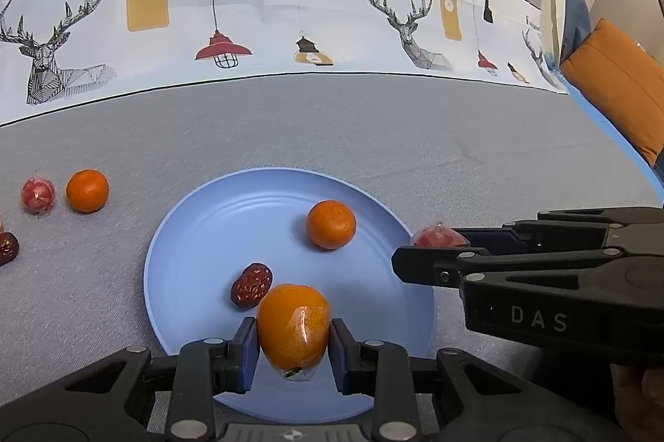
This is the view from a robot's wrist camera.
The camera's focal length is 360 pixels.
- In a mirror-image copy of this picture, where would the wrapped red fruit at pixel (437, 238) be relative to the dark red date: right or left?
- Left
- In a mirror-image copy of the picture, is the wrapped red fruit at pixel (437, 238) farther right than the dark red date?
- No
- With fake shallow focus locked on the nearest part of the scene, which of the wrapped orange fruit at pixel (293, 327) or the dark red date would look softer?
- The dark red date
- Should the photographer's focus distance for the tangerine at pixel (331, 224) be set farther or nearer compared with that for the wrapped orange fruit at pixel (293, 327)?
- Farther
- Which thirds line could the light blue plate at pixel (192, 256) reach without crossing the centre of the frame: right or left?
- Left
